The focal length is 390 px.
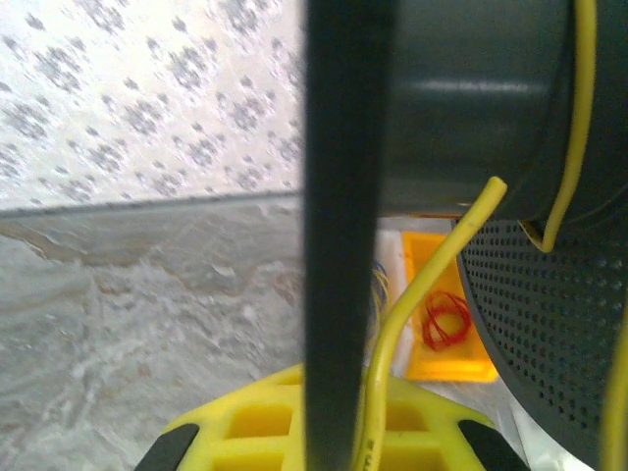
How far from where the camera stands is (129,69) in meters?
0.374

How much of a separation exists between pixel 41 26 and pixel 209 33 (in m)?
0.138

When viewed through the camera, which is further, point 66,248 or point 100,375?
point 66,248

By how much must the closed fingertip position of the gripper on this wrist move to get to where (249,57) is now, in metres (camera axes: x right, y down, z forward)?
(-0.071, -0.216, 0.294)

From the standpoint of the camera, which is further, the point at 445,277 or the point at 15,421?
the point at 445,277

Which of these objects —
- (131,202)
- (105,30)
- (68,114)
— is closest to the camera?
(105,30)

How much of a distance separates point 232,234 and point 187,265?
0.249 ft

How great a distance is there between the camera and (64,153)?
45.6 cm

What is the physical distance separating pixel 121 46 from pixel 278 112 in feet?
0.573

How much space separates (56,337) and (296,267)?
31.0 centimetres

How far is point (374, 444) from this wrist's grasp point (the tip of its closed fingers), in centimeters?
3.7

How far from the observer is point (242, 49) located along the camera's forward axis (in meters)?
0.378

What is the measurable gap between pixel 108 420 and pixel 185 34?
41.9 centimetres

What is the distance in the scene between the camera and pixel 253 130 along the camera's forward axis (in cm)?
47.9

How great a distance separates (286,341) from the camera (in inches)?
19.66

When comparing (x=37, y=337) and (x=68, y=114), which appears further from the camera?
(x=37, y=337)

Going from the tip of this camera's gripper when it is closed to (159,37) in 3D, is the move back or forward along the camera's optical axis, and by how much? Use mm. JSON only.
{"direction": "forward", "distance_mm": 259}

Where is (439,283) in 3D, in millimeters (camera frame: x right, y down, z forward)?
(175, 68, 559)

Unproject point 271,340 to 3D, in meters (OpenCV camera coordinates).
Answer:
(-0.061, 0.135, 0.496)

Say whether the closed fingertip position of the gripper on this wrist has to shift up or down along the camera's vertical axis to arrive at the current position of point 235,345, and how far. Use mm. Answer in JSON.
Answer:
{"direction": "down", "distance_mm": 104}

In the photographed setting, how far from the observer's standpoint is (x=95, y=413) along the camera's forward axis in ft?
1.417

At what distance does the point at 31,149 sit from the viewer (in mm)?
441

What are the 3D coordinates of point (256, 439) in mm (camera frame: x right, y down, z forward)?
(-10, 32, 60)

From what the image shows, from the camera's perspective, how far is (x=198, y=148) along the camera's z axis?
49.0 centimetres

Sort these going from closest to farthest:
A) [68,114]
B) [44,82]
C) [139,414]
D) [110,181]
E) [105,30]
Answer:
[105,30], [44,82], [68,114], [139,414], [110,181]

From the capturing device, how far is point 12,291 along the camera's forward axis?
479 mm

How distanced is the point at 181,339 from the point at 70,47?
0.334 metres
